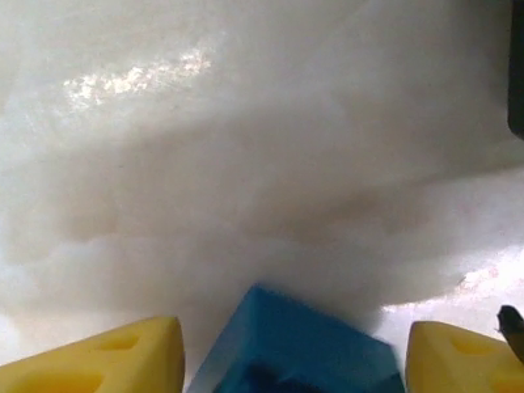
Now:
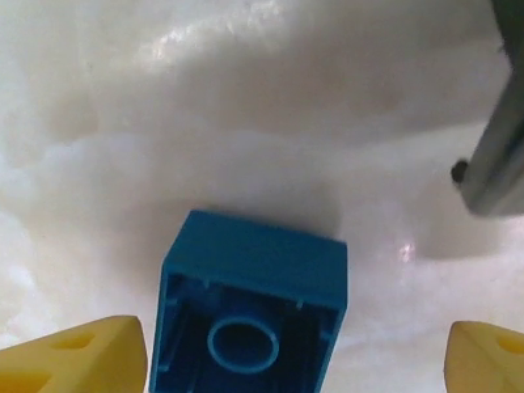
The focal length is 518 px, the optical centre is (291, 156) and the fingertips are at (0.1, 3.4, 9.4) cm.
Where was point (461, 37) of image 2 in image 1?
[492, 167]
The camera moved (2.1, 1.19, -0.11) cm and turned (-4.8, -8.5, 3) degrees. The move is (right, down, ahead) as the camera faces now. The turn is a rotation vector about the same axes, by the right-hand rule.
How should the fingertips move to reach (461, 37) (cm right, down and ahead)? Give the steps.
Match in image 1: (492, 167)
Lens distortion: small
Corrected for the turn = (492, 167) rotated by (4.8, 8.5, -3) degrees = (586, 109)
Shift in x = 586 - 461 = 125 px
Pixels from centre = 586 - 291 = 295 px
Depth = (focal length · move right - pixels from centre · move ahead) / shift = (518 · 2.1 - 295 · (-0.11)) / 125 = (1087.8 - (-32.45)) / 125 = 1120.25 / 125 = 9.0 cm
Right of the camera = (x - centre x) · depth / focal length = (461 - 291) · 9.0 / 518 = 3.0 cm
Down from the camera = (y - centre y) · depth / focal length = (37 - 156) · 9.0 / 518 = -2.1 cm
Offset = (right, down, depth) - fingertips = (3.0, -2.1, 9.0) - (0.1, 3.4, 9.4) = (2.9, -5.5, -0.4) cm
Between the fingers? no
